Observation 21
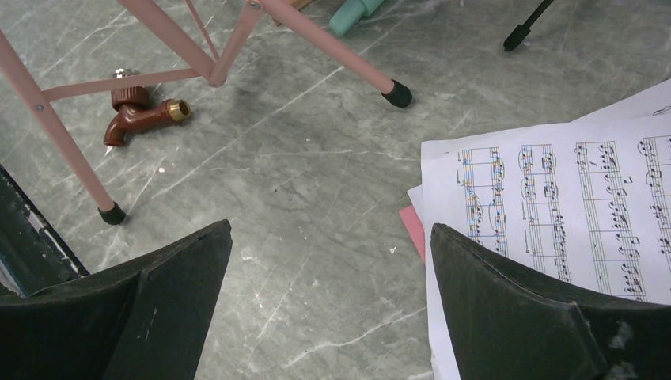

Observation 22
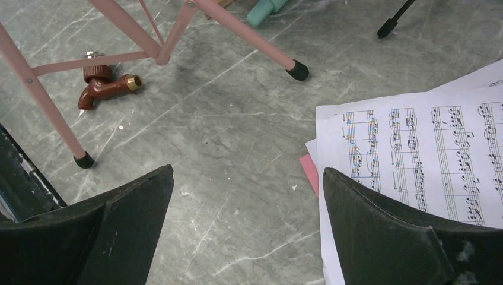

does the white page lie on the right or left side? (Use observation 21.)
Right.

